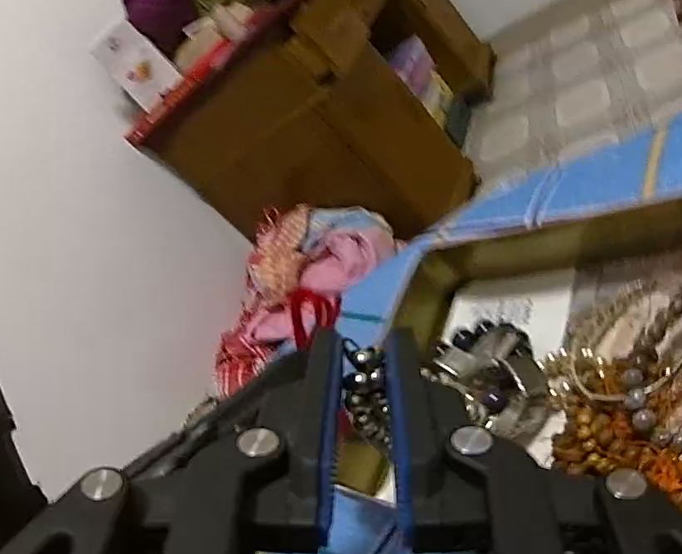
The spot at (183, 358) closer than the spot at (669, 193)? No
The spot at (536, 80) closer than the spot at (572, 314)? No
The spot at (31, 377) closer than the spot at (433, 259)? No
Can you tell how far the spot at (47, 143) is from the camera? A rough figure will do. Roughly 113 centimetres from the viewpoint.
Can you estimate how far the spot at (572, 314) is from the spot at (31, 377)? A rough figure will do. Best guess: 114 centimetres.
